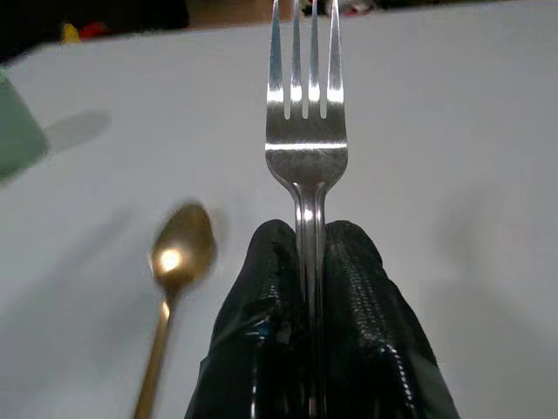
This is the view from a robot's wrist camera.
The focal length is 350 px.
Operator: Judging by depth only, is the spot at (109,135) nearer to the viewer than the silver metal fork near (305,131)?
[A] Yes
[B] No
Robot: B
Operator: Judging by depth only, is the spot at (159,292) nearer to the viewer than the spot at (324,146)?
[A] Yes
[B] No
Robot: B
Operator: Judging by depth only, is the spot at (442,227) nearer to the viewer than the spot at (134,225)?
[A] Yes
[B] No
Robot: A
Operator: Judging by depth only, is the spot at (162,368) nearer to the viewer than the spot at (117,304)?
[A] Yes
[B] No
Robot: A
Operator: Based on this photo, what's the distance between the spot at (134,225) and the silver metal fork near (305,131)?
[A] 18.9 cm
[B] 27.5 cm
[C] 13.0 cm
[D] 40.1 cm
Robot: A
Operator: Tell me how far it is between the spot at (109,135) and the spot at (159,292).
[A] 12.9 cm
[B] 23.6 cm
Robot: B
